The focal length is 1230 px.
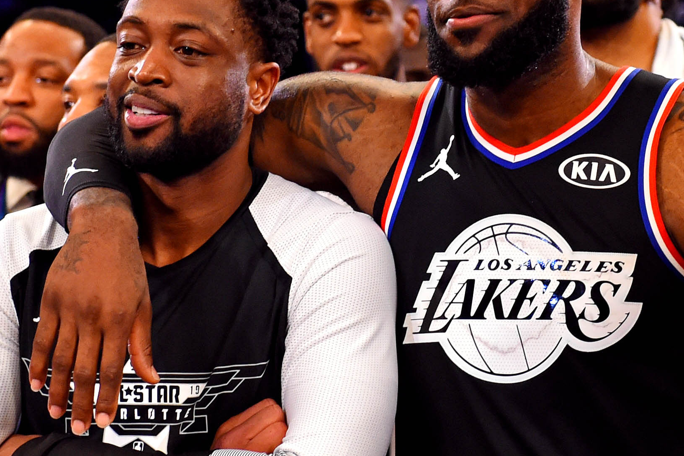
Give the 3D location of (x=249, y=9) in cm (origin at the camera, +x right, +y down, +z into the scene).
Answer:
(-20, -48, 269)

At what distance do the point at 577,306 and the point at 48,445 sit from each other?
107 cm

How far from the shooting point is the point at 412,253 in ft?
8.53

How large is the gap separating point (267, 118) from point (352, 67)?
1877mm

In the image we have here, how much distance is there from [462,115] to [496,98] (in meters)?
0.11

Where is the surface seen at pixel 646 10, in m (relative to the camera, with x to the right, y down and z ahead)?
(1.07, -0.76, 4.31)

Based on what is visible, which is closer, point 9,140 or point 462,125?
point 462,125

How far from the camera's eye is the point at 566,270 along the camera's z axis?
2.51 m

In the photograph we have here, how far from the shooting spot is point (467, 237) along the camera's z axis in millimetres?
2578

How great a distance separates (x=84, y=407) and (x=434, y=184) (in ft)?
2.97

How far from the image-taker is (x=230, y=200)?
8.56 feet

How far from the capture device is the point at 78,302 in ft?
7.28

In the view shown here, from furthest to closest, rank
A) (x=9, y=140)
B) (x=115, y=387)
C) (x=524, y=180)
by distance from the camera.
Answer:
(x=9, y=140) > (x=524, y=180) > (x=115, y=387)

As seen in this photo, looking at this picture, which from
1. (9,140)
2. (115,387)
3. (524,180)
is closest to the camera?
(115,387)

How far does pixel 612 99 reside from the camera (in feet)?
8.64

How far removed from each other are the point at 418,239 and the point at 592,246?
0.36 metres

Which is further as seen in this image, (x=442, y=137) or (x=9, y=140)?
(x=9, y=140)

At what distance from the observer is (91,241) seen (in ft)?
7.66

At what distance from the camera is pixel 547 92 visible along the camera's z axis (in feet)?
8.65

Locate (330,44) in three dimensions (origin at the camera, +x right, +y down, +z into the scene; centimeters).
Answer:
(-5, -71, 471)

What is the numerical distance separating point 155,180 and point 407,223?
546mm

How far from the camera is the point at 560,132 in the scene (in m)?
2.61

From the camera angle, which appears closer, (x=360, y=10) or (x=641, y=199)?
(x=641, y=199)
